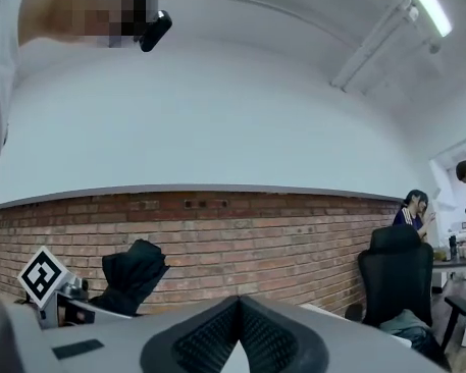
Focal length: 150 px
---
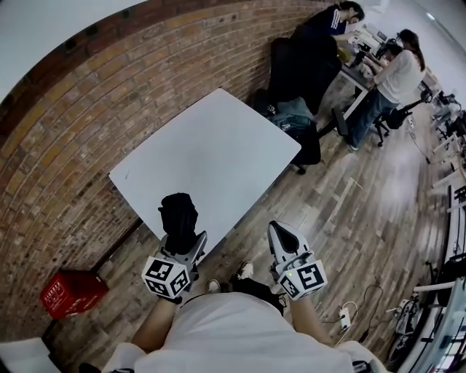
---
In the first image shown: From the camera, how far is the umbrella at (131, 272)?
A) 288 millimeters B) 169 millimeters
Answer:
B
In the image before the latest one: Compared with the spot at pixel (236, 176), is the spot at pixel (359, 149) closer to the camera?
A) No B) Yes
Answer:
A
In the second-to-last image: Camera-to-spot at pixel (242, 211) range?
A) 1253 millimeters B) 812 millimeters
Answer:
B
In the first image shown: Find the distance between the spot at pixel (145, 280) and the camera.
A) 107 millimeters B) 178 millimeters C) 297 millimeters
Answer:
B
